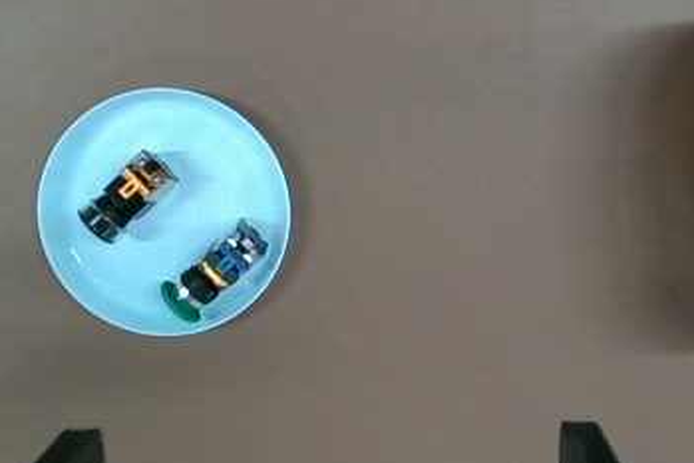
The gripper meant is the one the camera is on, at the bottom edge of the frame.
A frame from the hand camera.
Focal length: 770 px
Operator: Horizontal and vertical move so the jaws point at the light blue plate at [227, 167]? Answer in a sentence.
Robot: Move 4.3 inches to the left and 0.5 inches up to align with the light blue plate.
Operator: Teleop check — nudging the hand 30 inches forward, would it still be short of the light blue plate?
Robot: No
